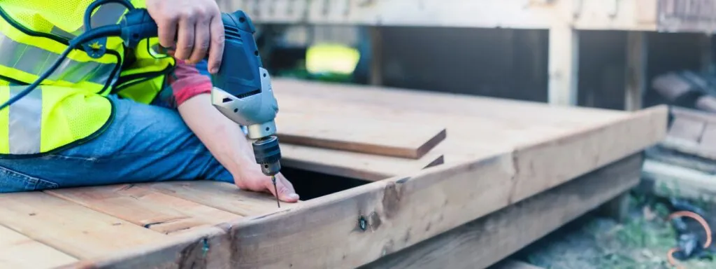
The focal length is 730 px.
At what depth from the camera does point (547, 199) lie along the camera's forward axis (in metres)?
2.18

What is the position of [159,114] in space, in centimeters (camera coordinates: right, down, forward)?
(-47, -5, 172)

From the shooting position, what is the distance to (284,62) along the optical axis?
5.65m

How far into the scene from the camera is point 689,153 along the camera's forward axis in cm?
284

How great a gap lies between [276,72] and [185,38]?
4103 millimetres

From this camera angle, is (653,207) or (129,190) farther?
(653,207)

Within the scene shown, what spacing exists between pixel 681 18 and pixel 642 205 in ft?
2.39

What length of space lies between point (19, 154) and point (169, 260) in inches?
22.0

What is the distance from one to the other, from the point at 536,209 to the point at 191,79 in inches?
41.8

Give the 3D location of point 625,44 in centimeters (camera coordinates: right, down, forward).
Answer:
(148, -50, 401)

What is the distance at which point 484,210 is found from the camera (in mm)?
1835

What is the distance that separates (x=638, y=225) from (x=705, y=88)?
3.01 ft

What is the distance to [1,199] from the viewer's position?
1.50m

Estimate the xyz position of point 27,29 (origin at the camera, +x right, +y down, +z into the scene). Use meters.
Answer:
(-0.67, -0.21, 1.47)

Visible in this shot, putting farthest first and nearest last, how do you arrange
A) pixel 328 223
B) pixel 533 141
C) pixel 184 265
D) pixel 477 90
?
pixel 477 90 → pixel 533 141 → pixel 328 223 → pixel 184 265

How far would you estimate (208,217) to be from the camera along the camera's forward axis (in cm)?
140

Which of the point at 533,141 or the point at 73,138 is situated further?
the point at 533,141

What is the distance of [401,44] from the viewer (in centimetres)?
504

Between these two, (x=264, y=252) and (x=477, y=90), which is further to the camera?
(x=477, y=90)

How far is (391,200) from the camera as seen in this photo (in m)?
1.54

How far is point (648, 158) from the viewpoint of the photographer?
9.58 ft

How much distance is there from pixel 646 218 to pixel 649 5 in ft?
2.58

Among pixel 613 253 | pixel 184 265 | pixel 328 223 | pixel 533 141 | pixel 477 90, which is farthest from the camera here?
pixel 477 90
